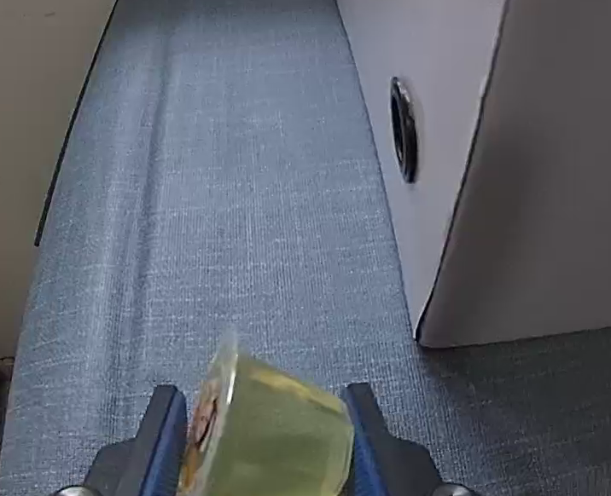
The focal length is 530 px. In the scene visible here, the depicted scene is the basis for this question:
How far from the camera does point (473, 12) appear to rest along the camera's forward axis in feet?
0.23

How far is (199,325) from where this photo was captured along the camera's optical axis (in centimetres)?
14.5

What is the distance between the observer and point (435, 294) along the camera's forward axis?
0.382 feet

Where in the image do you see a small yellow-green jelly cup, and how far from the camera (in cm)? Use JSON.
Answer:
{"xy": [274, 455], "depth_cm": 9.9}

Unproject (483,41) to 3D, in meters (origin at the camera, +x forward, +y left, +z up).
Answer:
(0.069, -0.026, 0.030)

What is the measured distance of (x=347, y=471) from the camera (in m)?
0.11

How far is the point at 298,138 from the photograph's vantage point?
0.19 metres

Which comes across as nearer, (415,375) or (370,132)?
(415,375)

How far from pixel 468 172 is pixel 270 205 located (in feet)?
0.31

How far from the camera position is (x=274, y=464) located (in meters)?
0.10

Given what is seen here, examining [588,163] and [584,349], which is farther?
[584,349]

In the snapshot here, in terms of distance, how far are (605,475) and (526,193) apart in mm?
85

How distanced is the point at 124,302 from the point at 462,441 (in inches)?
4.11

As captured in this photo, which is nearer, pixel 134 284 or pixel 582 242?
pixel 582 242

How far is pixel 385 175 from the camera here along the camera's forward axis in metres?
0.17

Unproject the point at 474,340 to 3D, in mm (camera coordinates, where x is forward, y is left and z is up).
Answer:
(135, -46, -25)

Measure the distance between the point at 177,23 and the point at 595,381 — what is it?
24.3cm

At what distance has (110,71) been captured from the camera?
9.00 inches
